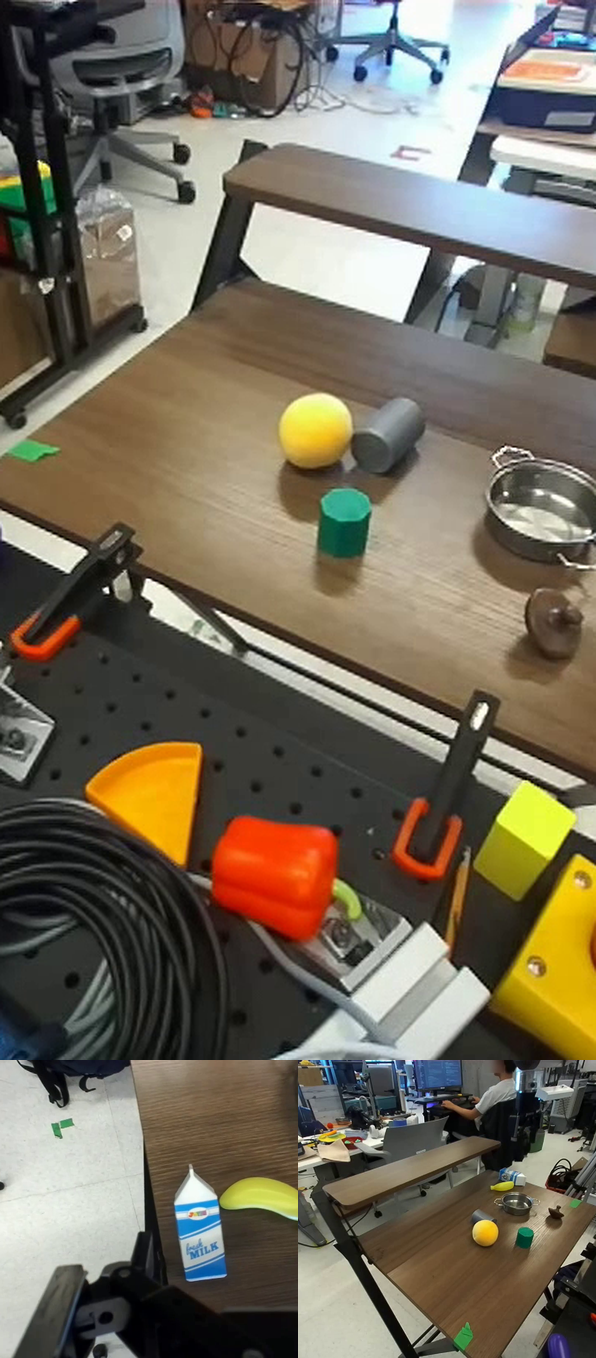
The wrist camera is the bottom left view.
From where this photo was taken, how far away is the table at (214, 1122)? 297 mm.
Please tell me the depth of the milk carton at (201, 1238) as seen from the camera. 275 mm.
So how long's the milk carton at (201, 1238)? 107 mm.
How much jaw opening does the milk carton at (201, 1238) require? 40 mm.
